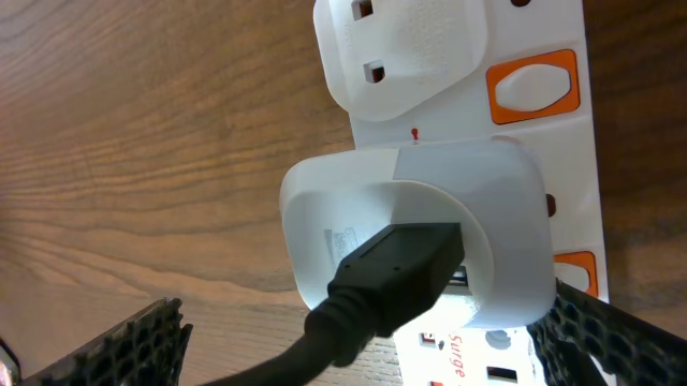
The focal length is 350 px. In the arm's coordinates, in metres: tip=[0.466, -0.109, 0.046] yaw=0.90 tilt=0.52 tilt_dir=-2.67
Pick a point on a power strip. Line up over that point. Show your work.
Power strip: at (501, 87)
Going straight down, the gripper lands at: (403, 250)
Error right in the picture ~ 0.034 m
Error up in the picture ~ 0.062 m
Picture right, in the arm's axes = (cos(yaw), sin(yaw)) = (cos(0.90), sin(0.90)) = (0.622, 0.783)
Picture up, in the arm's axes = (-sin(yaw), cos(yaw)) = (-0.783, 0.622)
Move = error right * picture right + error up * picture up = 0.034 * (0.622, 0.783) + 0.062 * (-0.783, 0.622) = (-0.027, 0.065) m
Target = tip + move = (0.466, -0.109) + (-0.027, 0.065) = (0.439, -0.044) m
Distance to move = sqrt((-0.027)**2 + 0.065**2) = 0.070 m
Lined up already (within 0.02 m)? 0.070 >= 0.02, so no
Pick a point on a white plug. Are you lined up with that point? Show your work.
White plug: at (404, 46)
Going straight down, the gripper lands at: (403, 250)
Error right in the picture ~ 0.008 m
Error up in the picture ~ 0.074 m
Picture right, in the arm's axes = (cos(yaw), sin(yaw)) = (cos(0.90), sin(0.90)) = (0.622, 0.783)
Picture up, in the arm's axes = (-sin(yaw), cos(yaw)) = (-0.783, 0.622)
Move = error right * picture right + error up * picture up = 0.008 * (0.622, 0.783) + 0.074 * (-0.783, 0.622) = (-0.053, 0.052) m
Target = tip + move = (0.466, -0.109) + (-0.053, 0.052) = (0.413, -0.057) m
Distance to move = sqrt((-0.053)**2 + 0.052**2) = 0.074 m
Lined up (within 0.02 m)? 0.074 >= 0.02, so no
